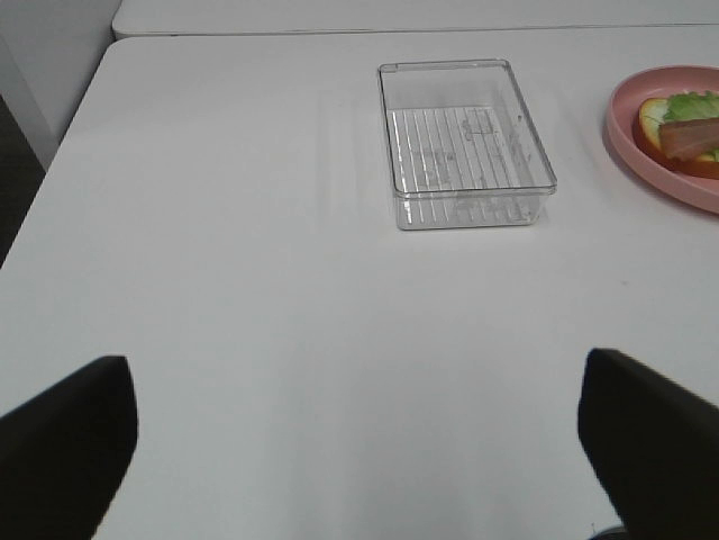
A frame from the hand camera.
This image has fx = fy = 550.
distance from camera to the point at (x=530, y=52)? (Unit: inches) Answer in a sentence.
From where the picture was taken, the point at (x=530, y=52) is about 26.3 inches away.
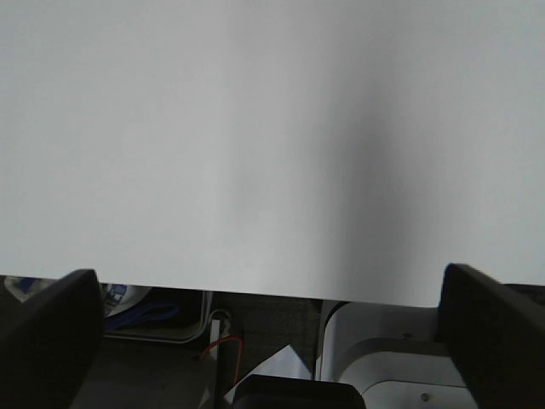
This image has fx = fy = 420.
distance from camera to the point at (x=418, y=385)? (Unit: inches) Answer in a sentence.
From where the picture was taken, the point at (x=418, y=385) is about 21.3 inches away.
